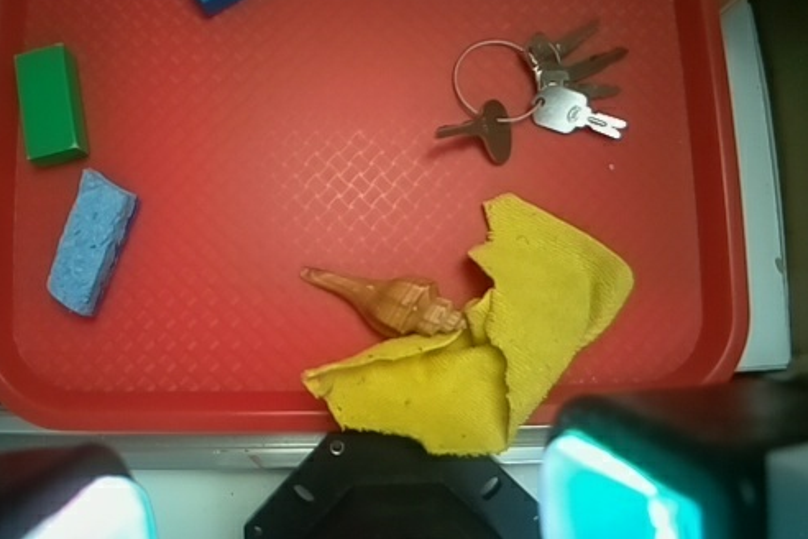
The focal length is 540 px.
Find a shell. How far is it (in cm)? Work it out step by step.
Position in the image: (396, 304)
Edge pixels: (379, 332), (384, 279)
Size in the image = √((384 − 379)² + (332 − 279)²) = 53 px
Real size ≈ 2.8 cm
Distance = focal length × real size ÷ size in the image = 540 × 2.8 ÷ 53 = 28.5 cm
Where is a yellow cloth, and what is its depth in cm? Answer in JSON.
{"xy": [513, 342], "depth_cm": 26.0}
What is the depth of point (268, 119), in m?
0.294
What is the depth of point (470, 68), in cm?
29.9
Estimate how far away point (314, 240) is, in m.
0.289
